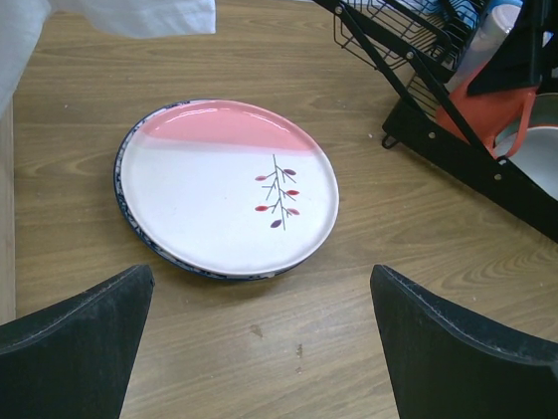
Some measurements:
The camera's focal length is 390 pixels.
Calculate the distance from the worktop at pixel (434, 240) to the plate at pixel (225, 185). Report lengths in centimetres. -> 27 cm
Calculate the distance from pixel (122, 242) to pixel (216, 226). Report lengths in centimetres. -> 9 cm
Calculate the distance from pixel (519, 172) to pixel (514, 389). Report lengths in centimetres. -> 48 cm
